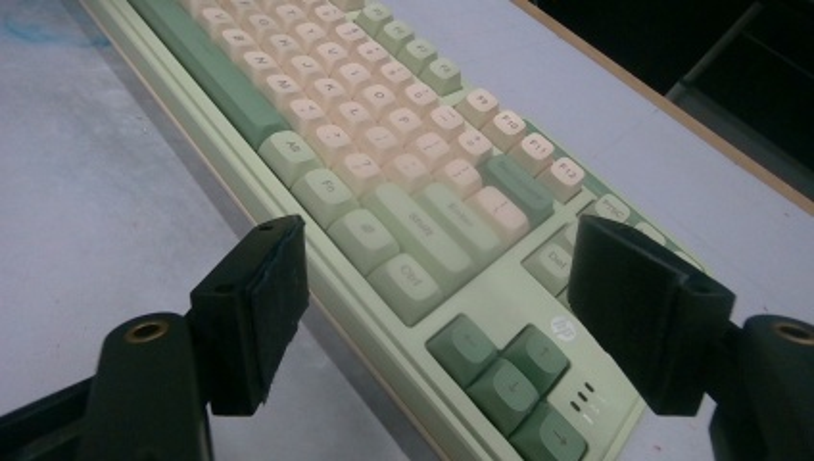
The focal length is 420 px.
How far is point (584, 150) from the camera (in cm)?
29.4
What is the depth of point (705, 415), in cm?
18.3
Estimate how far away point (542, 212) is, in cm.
18.2
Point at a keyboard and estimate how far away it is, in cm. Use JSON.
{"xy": [336, 121], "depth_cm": 18.7}
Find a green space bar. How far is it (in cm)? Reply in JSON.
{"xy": [240, 100], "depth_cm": 17.4}
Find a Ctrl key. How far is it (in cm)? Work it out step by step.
Position in the image: (400, 279)
Opposite edges: (386, 262), (427, 311)
Size in pixels = sqrt((427 - 386)**2 + (311 - 262)**2) = 64 px
Actual size ~ 2.2 cm
Distance = focal length * actual size / size in pixels = 420 * 2.2 / 64 = 14.4 cm
